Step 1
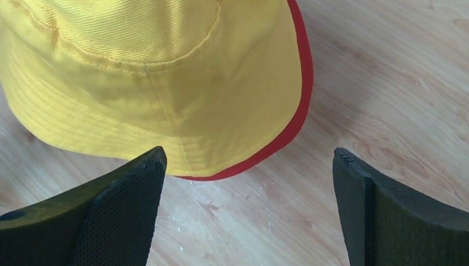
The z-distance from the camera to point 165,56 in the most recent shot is 0.135 metres.
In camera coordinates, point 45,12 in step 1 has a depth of 0.135 metres.
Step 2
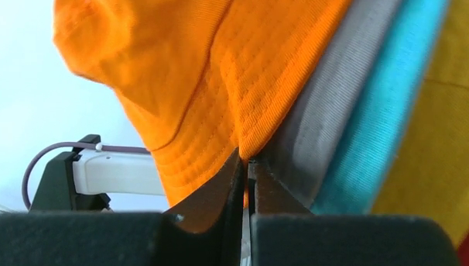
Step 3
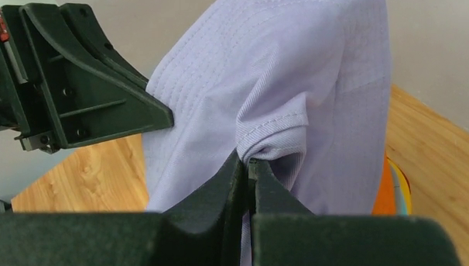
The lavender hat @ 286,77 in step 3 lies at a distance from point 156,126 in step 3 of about 0.112 metres.
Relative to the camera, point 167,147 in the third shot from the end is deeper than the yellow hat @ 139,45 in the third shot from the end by 0.089 metres.
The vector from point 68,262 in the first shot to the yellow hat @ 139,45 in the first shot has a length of 0.082 metres.
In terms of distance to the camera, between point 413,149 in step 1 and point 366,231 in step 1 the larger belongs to point 413,149 in step 1.
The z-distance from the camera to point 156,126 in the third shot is 0.227 metres.
